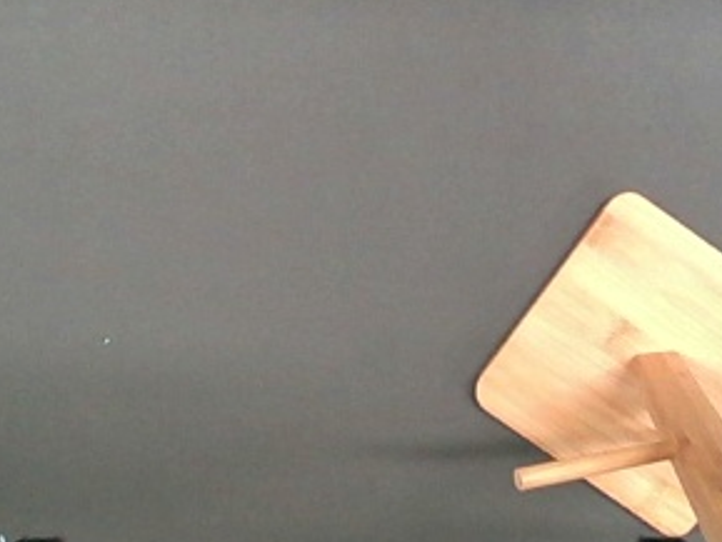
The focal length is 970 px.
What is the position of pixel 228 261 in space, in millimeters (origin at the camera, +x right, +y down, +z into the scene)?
(-83, -7, 617)

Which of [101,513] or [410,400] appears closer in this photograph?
[410,400]

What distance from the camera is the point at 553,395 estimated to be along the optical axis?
59.4 cm

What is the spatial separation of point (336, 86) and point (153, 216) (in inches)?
5.63

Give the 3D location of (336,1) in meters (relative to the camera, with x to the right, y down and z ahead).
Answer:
(-0.015, -0.164, 0.583)

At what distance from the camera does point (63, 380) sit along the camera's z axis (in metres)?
0.645

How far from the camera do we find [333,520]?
63.6 centimetres

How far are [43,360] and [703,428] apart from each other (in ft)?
1.371

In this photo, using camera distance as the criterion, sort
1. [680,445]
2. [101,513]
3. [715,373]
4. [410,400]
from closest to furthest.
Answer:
[680,445]
[715,373]
[410,400]
[101,513]

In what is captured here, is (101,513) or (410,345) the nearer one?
(410,345)

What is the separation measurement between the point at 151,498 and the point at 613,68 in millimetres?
404

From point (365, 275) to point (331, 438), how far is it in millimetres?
108

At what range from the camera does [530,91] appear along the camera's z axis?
57.6 centimetres

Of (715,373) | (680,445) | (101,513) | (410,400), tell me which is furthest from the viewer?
(101,513)

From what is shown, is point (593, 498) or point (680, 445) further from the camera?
point (593, 498)

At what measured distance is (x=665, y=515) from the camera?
0.604 metres

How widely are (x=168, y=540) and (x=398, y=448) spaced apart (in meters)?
0.168

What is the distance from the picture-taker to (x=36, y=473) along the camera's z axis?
65.8 centimetres

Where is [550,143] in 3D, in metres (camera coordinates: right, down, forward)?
(0.115, -0.077, 0.579)

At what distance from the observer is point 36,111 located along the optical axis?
0.618m

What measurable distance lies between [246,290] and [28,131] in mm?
173

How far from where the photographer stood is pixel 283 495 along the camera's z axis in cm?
63.8

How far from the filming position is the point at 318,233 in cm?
60.7
